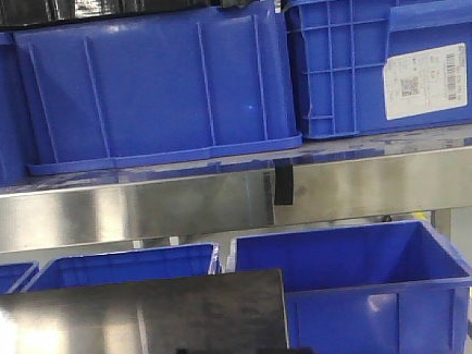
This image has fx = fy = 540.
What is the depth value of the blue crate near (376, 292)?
Somewhere near 107.9 cm.
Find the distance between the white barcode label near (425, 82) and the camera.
Looks like 65.7 cm.
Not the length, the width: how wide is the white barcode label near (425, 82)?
About 9.7 cm, judging by the image.
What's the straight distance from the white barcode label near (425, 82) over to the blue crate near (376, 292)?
They're about 52.0 cm apart.
